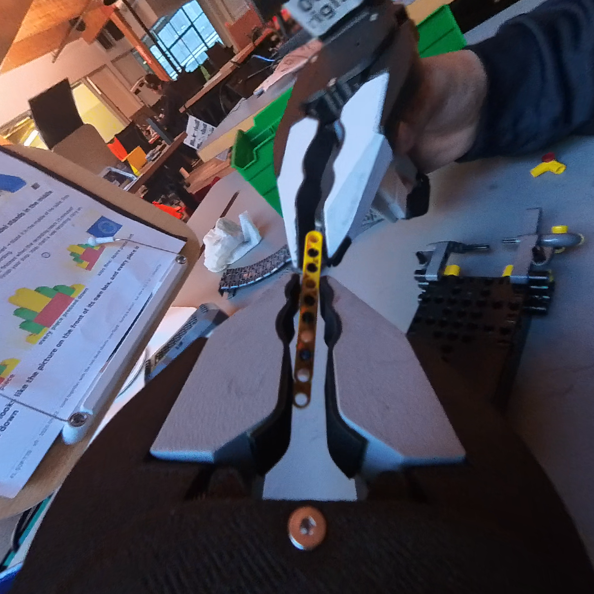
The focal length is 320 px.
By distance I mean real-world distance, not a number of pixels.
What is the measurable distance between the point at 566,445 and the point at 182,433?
6.45 inches

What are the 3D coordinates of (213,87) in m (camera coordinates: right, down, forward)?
(-0.778, -1.993, 3.131)

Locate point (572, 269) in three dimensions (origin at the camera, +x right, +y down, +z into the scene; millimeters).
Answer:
(166, -16, 181)

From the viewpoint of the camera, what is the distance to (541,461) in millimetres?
135

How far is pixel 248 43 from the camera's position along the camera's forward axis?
3.487 m

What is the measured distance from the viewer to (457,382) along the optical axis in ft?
0.256

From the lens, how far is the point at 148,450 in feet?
0.214

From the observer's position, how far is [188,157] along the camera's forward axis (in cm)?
410.1

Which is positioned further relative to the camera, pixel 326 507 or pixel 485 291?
pixel 485 291

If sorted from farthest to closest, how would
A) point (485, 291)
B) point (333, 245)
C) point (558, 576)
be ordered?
point (485, 291) → point (333, 245) → point (558, 576)

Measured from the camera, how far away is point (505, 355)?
0.490 ft

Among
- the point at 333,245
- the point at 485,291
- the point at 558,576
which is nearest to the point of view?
the point at 558,576

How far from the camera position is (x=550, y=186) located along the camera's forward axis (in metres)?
0.229

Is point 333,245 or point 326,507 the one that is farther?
point 333,245

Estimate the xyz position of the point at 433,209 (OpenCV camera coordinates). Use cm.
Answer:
(12.9, -8.1, 29.1)

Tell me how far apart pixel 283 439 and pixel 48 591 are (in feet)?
0.148

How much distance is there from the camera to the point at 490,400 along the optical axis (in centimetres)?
14.0

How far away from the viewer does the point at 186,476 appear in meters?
0.060

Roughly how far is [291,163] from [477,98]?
0.477ft

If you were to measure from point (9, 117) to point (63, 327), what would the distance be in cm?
700.9

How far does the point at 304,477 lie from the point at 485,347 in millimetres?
133

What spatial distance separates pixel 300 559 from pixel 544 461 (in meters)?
0.147
